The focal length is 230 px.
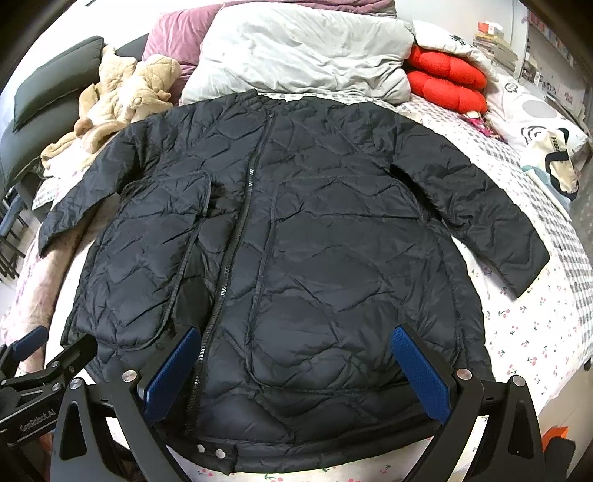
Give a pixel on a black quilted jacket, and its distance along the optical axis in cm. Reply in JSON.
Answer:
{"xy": [304, 237], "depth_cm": 29.9}

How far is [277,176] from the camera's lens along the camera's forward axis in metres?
0.368

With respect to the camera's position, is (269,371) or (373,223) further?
(373,223)

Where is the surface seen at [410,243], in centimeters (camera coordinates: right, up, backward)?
(15.0, 2.1, -28.3)

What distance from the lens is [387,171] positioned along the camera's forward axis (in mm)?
354

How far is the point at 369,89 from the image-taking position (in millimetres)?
564

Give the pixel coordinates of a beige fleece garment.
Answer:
[119, 104]

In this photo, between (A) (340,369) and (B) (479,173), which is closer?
(A) (340,369)

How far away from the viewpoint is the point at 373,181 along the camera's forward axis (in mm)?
343

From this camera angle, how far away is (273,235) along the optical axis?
0.308 metres

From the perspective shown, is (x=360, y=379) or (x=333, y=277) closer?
(x=360, y=379)

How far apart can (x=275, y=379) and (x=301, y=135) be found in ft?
1.412

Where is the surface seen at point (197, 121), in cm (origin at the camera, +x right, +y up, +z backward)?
(-24.1, 32.8, -43.5)

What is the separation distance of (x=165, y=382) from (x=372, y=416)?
198 mm

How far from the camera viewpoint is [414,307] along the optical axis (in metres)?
0.236

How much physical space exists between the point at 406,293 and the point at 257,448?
0.770 feet

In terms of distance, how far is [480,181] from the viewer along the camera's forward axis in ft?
0.972

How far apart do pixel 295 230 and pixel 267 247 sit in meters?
0.046

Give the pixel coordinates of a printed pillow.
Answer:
[536,110]

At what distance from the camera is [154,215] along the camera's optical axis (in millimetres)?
329

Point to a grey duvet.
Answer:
(297, 52)

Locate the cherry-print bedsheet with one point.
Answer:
(519, 334)
